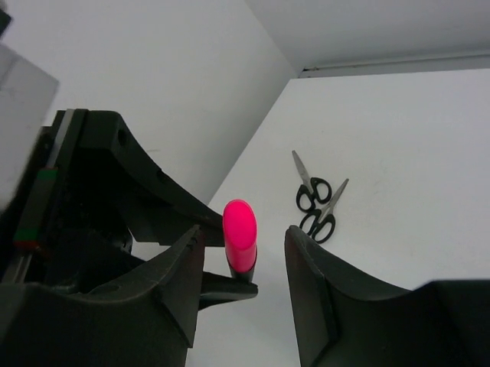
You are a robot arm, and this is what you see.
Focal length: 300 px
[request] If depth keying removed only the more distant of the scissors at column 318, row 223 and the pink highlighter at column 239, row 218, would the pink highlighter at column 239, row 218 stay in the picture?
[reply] yes
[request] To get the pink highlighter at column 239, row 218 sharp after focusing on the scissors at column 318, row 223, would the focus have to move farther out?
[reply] no
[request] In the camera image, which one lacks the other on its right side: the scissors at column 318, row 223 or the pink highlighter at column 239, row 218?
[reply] the scissors
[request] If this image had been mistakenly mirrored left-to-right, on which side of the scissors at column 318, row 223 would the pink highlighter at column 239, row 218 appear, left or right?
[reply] right
